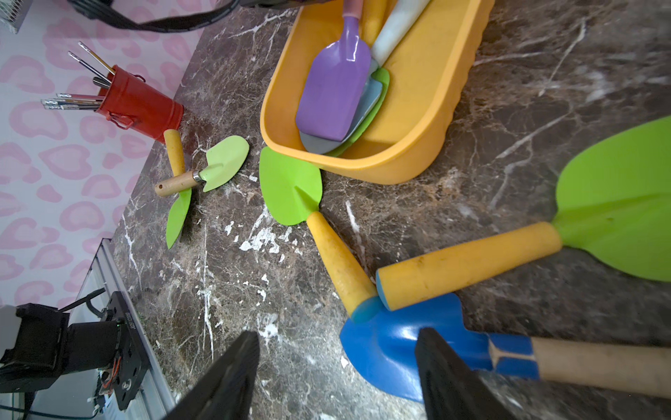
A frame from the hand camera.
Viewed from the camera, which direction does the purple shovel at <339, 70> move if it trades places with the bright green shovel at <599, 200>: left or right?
right

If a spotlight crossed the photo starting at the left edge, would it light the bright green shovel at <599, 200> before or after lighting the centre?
after

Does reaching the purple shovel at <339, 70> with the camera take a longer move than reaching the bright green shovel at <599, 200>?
yes

